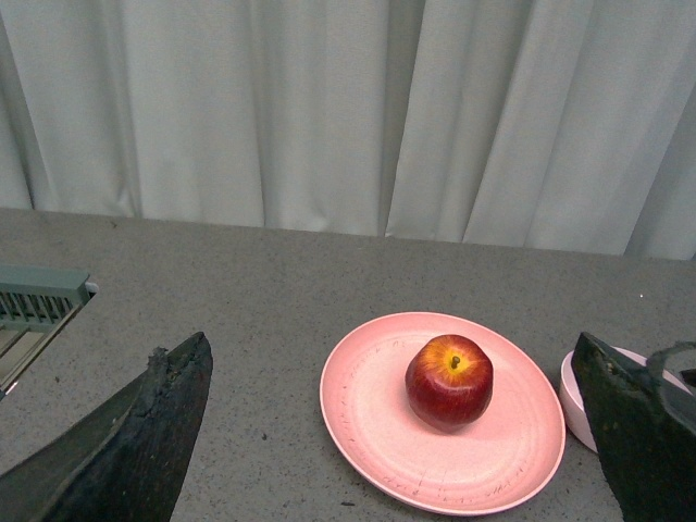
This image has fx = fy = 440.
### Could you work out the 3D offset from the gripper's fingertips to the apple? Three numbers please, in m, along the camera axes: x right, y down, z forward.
(0.079, 0.072, 0.273)

